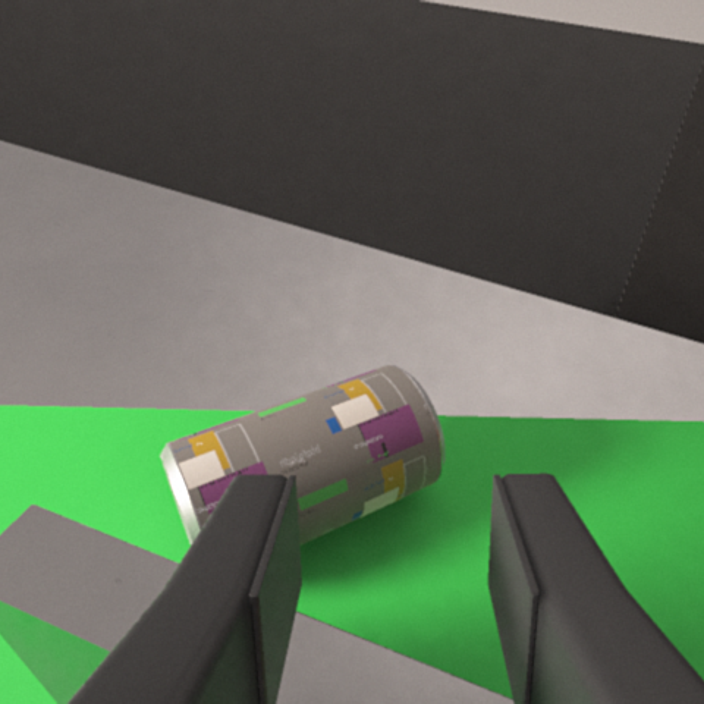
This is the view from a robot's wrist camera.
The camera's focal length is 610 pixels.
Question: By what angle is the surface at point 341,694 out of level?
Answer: 0 degrees

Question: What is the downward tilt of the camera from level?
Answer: 41 degrees

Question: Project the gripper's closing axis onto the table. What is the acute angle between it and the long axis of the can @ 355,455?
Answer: 30 degrees

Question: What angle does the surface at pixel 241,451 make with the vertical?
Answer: 82 degrees

